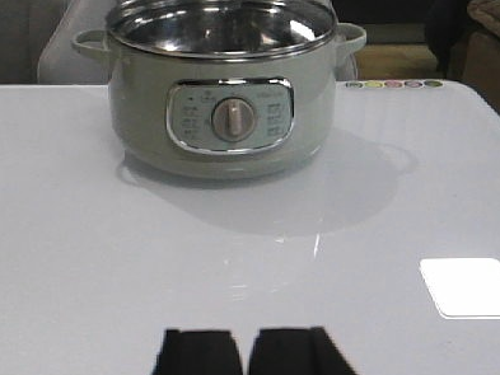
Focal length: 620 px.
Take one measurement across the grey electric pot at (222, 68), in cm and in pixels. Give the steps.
Actual size ≈ 25.7 cm
Opposite edges: (106, 18), (328, 131)
Size in the image = √((328 - 106)² + (131 - 18)²) = 249 px
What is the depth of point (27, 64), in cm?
145.6
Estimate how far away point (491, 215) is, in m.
0.606
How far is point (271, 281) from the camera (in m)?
0.512
